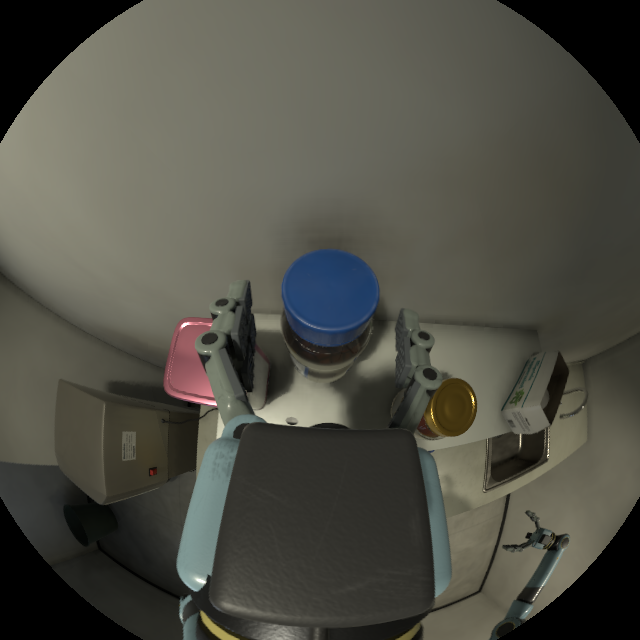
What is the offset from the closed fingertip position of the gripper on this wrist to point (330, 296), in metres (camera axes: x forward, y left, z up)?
(-0.011, -0.003, 0.012)

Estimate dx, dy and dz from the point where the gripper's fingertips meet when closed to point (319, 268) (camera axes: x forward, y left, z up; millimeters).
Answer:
(-3, 4, 32)

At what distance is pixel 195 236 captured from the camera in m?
0.168

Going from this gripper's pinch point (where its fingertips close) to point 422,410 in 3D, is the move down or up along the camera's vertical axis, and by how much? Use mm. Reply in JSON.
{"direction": "down", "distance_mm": 42}

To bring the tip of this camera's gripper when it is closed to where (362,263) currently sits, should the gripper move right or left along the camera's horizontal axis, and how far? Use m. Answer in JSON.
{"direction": "right", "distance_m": 0.025}

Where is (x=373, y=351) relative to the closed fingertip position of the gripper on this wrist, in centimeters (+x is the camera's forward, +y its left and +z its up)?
(14.7, -6.9, -4.6)

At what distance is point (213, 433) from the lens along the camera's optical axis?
0.663 meters

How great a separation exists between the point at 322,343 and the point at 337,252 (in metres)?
0.064

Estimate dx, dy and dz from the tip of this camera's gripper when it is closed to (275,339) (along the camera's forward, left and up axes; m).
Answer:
(0.151, 0.065, -0.029)

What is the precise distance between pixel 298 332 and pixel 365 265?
6.4 cm

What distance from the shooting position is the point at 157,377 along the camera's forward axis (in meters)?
1.117

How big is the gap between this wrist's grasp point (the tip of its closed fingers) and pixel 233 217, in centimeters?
10.6

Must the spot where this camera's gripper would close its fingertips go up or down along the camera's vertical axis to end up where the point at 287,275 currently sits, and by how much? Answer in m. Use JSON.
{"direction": "up", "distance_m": 0.026}

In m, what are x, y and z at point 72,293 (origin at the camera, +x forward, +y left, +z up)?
(0.261, 0.551, 0.059)

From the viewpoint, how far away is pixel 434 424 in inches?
6.42

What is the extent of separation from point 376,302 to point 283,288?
59 millimetres

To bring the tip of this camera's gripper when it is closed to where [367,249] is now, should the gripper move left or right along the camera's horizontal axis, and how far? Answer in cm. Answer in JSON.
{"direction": "right", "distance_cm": 3.7}

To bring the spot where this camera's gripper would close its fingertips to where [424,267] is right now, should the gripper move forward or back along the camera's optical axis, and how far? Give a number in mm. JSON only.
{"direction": "forward", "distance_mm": 49}

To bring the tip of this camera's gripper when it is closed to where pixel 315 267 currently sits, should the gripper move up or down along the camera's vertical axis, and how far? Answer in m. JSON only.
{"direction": "up", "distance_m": 0.032}

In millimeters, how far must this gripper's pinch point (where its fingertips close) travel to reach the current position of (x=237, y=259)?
116
